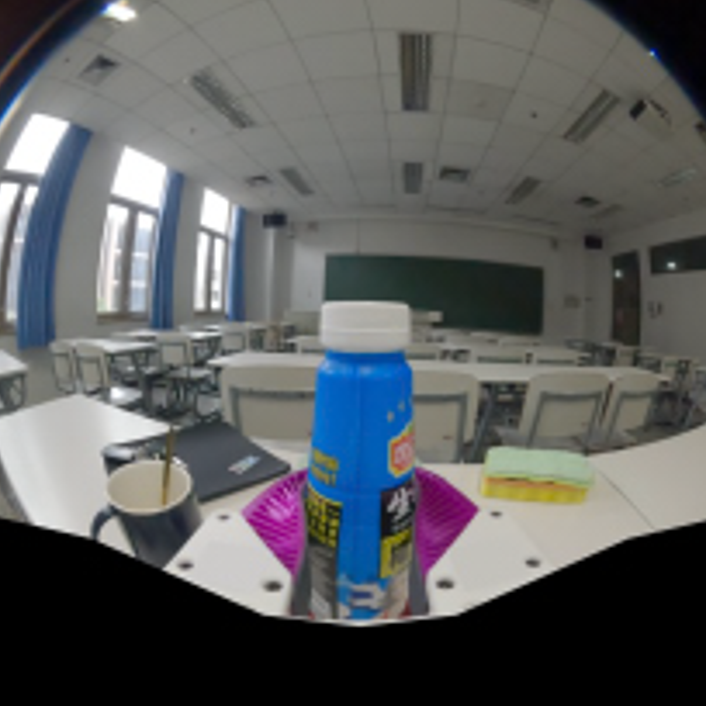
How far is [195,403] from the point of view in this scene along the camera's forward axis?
2573mm

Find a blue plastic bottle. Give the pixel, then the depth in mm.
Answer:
(365, 399), 100 mm

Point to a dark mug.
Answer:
[147,507]

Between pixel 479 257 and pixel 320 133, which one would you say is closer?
pixel 320 133

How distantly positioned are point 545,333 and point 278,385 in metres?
5.715

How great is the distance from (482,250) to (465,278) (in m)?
0.749

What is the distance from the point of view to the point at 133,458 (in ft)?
1.085

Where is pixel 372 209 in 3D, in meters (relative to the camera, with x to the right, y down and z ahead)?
(0.332, -2.591, 5.038)

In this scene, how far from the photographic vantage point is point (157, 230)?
321.7 centimetres

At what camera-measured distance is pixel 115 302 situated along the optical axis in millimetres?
2868

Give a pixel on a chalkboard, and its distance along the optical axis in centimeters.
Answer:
(430,292), 522.9 centimeters

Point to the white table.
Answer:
(666,479)

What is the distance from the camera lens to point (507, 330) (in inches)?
198.83

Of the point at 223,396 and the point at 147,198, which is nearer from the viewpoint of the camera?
the point at 223,396

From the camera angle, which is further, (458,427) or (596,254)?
(596,254)

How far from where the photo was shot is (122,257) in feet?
9.281

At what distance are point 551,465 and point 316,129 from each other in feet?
10.981

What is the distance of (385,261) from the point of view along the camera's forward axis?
17.514ft

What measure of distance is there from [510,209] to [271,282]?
4.563 m

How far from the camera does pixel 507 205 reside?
407.8 centimetres

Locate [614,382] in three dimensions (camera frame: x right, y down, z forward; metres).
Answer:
(1.130, 0.130, 0.931)
